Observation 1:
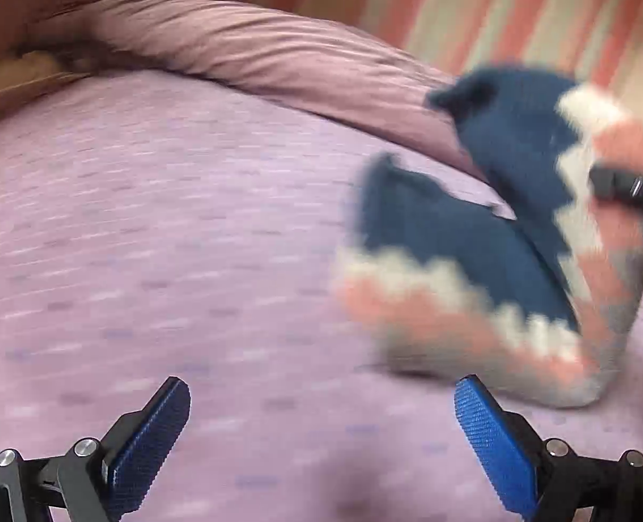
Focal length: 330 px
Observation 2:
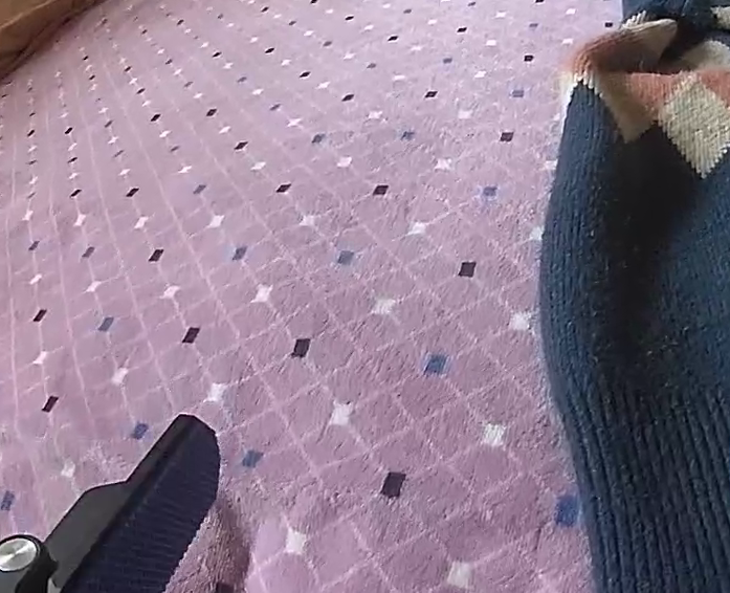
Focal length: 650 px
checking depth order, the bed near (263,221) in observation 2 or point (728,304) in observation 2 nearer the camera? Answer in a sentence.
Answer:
It looks like point (728,304) in observation 2 is nearer.
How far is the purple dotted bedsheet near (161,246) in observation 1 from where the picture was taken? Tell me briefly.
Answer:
About 9.5 inches.
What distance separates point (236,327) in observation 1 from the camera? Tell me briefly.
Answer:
Close to 8.2 inches.
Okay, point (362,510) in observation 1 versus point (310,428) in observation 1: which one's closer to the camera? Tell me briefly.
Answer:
Should be point (362,510) in observation 1.
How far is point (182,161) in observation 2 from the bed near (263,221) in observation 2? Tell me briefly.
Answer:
Just about 4.2 inches.
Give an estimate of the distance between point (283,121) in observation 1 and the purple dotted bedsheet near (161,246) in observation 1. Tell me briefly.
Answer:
About 14.1 inches.
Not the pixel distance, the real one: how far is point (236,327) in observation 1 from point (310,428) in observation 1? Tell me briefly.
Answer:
approx 3.2 inches
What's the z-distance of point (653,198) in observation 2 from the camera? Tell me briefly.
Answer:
Depth: 9.0 inches.
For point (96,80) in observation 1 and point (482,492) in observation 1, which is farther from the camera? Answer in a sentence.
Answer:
The more distant is point (96,80) in observation 1.
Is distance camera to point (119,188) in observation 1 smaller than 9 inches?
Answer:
No
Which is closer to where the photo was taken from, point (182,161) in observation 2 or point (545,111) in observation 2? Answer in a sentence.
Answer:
The closer one is point (545,111) in observation 2.
